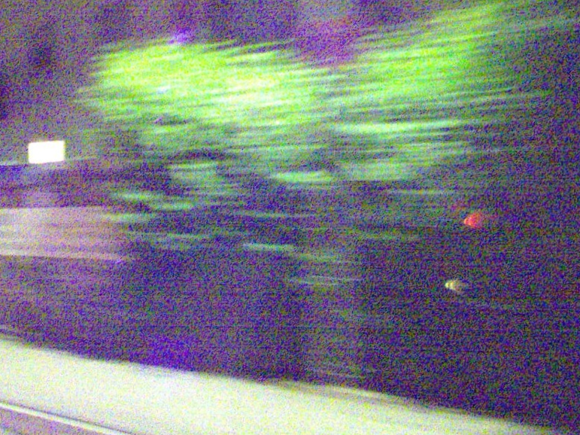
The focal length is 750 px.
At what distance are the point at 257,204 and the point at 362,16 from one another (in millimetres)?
1664

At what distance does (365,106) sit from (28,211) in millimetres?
3977

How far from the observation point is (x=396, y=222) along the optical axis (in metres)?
5.87

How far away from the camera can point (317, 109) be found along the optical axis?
6180 mm

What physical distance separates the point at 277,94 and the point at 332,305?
184cm

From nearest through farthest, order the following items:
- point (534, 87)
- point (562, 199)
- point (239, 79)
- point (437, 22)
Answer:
point (562, 199) → point (534, 87) → point (239, 79) → point (437, 22)

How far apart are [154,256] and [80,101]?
12.3 metres

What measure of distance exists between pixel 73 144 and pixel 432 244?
559 inches

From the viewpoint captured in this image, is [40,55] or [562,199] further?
[40,55]

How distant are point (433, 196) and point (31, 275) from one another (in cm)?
446

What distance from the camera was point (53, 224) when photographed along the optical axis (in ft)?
25.3

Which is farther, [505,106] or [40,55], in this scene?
[40,55]

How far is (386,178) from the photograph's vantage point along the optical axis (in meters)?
5.90

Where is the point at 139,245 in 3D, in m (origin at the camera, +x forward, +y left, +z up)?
(7.05, 1.43, -0.27)

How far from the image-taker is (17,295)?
8006 mm

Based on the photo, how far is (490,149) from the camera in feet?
19.2

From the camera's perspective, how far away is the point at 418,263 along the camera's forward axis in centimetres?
599

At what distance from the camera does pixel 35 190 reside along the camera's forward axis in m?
7.85

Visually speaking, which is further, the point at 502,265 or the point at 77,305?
the point at 77,305

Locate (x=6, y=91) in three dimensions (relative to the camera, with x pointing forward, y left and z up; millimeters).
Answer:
(19543, 7747, 3388)

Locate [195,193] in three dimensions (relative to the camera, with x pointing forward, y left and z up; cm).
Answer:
(678, 85, 21)

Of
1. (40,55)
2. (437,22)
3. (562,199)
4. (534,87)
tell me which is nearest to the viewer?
(562,199)

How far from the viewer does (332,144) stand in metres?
5.88
